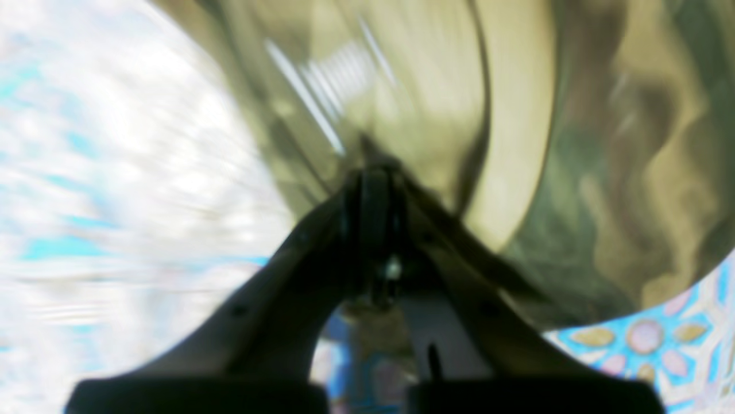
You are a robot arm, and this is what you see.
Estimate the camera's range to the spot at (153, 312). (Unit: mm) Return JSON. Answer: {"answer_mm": 139}
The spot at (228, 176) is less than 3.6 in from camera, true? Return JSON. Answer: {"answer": false}
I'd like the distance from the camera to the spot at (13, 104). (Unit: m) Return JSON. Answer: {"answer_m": 0.132}
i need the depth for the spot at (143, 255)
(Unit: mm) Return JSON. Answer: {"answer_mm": 136}
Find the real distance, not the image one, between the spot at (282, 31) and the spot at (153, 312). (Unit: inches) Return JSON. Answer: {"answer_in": 5.2}
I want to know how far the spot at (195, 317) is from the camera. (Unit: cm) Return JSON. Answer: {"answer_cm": 13.8}
